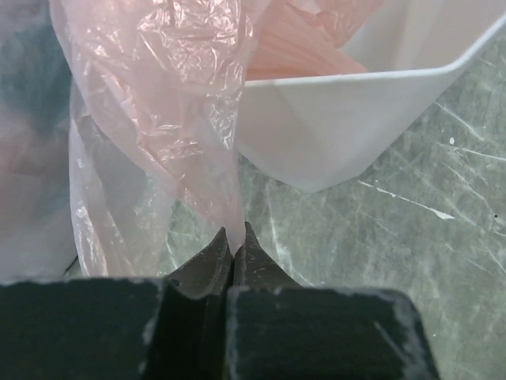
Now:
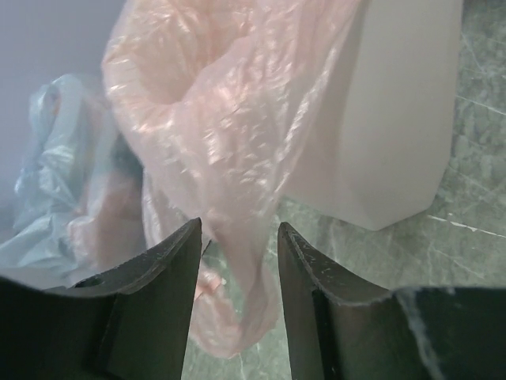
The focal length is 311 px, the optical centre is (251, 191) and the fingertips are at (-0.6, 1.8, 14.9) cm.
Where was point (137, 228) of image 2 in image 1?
[41, 186]
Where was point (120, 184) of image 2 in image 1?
[13, 125]
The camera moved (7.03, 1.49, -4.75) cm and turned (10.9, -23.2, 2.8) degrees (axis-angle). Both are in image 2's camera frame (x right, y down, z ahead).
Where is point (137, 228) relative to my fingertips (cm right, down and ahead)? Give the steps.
Match in image 1: (41, 186)
Lens distortion: small
Corrected for the turn = (41, 186) rotated by (-10.9, 23.2, -2.8) degrees = (191, 249)
Parallax in x = 191 - 137 = 54 px
Pixels from centre = 191 - 251 = -60 px
Depth = (focal length * move right - pixels from centre * move ahead) / parallax = (311 * 7.03 - (-60) * (-4.75)) / 54 = (2186.33 - 285) / 54 = 1901.33 / 54 = 35.2 cm
Right of the camera = (x - centre x) * depth / focal length = (137 - 251) * 35.2 / 311 = -12.9 cm
Down from the camera = (y - centre y) * depth / focal length = (228 - 191) * 35.2 / 311 = 4.2 cm
From the fingertips = (right, down, depth) - fingertips = (-12.9, 4.2, 35.2) - (-0.6, 1.8, 14.9) = (-12.3, 2.4, 20.3) cm
Would closing now pinch that exact spot? no
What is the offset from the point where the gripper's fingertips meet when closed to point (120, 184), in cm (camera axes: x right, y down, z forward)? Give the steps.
Match in image 1: (13, 125)
Lens distortion: small
Corrected for the turn = (13, 125) rotated by (-10.9, 23.2, -2.8) degrees = (173, 199)
Parallax in x = 173 - 120 = 53 px
Pixels from centre = 173 - 251 = -78 px
Depth = (focal length * move right - pixels from centre * move ahead) / parallax = (311 * 7.03 - (-78) * (-4.75)) / 53 = (2186.33 - 370.5) / 53 = 1815.83 / 53 = 34.3 cm
Right of the camera: about -14.6 cm
Down from the camera: about -0.8 cm
From the fingertips = (right, down, depth) - fingertips = (-14.6, -0.8, 34.3) - (-0.6, 1.8, 14.9) = (-14.0, -2.6, 19.4) cm
Would closing now pinch that exact spot? no
